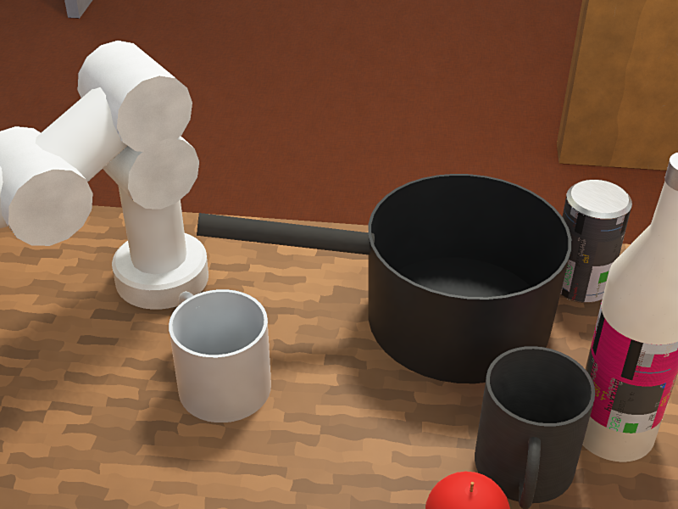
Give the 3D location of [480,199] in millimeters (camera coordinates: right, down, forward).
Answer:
(153, -59, 1029)

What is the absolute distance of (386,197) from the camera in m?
0.98

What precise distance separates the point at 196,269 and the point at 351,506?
1.059 feet

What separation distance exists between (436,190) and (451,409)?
244mm

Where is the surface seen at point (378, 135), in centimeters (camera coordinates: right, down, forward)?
(10.1, -30.4, 242.3)

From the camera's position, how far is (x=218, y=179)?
89.29 inches

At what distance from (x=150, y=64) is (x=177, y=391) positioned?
0.31 metres

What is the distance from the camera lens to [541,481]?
81.0 cm

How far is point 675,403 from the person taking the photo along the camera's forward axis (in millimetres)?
919

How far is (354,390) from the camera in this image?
3.050ft

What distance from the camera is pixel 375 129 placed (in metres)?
2.44

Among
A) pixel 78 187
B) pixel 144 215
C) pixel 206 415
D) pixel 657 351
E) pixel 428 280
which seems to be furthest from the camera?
pixel 428 280

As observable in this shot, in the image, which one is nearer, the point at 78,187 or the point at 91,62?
the point at 78,187

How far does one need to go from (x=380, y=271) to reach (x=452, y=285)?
6.23 inches

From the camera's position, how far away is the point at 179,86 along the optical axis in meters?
0.88

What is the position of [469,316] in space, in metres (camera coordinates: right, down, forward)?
(0.120, 0.058, 0.877)

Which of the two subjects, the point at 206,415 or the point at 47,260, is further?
the point at 47,260

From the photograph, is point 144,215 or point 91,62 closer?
point 91,62

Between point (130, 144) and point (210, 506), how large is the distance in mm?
336

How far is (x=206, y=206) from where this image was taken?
2184mm

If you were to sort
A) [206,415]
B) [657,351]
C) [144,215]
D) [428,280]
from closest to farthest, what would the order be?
[657,351]
[206,415]
[144,215]
[428,280]

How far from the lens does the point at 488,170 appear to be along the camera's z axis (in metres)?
2.31

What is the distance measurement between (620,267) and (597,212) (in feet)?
0.64
